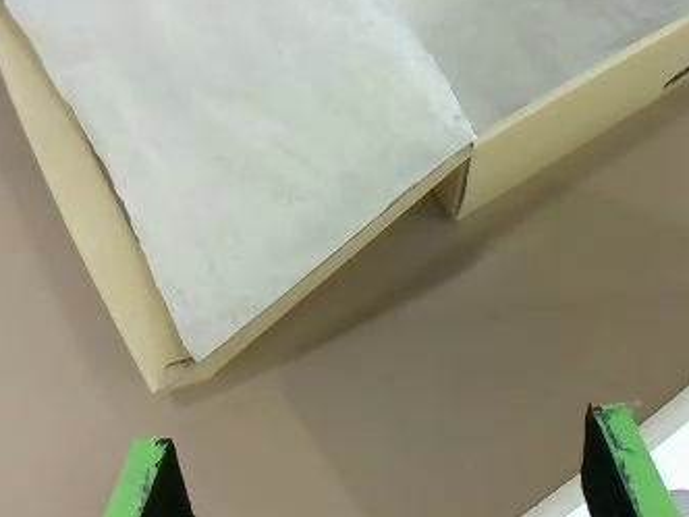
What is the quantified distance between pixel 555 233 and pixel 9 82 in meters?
0.370

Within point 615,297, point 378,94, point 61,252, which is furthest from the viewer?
point 61,252

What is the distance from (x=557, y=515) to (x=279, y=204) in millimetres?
210

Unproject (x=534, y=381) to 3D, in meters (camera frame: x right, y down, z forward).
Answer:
(0.110, 0.072, 0.426)

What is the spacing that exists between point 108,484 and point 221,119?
0.749 ft

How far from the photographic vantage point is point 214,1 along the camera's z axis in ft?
1.336

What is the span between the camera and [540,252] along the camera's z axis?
1.461 ft

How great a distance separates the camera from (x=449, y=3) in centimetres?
49.3

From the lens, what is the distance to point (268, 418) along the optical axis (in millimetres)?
432

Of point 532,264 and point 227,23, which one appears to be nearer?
point 227,23

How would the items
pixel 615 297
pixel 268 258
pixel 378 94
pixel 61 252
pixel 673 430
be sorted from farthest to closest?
pixel 61 252 → pixel 615 297 → pixel 268 258 → pixel 378 94 → pixel 673 430

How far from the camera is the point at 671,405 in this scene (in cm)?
39.6

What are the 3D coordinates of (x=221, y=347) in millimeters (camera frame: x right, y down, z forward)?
(-69, 50, 416)

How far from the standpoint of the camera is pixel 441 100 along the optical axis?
0.345m

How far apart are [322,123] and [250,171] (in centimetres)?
5.4

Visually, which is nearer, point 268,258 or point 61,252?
point 268,258

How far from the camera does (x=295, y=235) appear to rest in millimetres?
391

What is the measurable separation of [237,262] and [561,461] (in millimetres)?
218

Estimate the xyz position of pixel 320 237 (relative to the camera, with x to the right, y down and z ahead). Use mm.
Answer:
(-12, -10, 382)

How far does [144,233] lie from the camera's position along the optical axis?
1.506 ft

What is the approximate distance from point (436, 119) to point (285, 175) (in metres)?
0.091

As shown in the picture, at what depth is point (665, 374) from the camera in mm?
419
